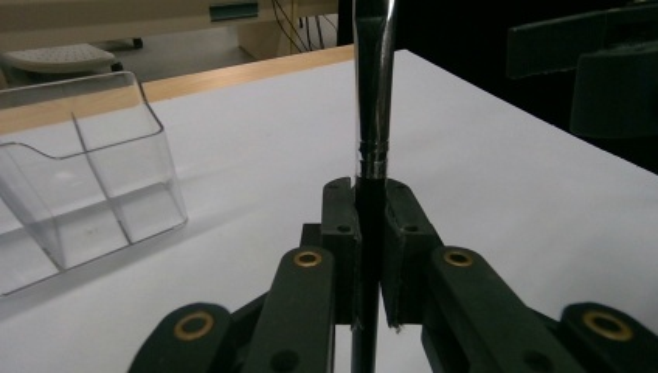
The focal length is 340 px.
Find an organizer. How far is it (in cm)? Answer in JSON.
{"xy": [90, 190], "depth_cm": 19.9}
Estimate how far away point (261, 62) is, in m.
0.540
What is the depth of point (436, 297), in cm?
7.0
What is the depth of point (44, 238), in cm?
20.0
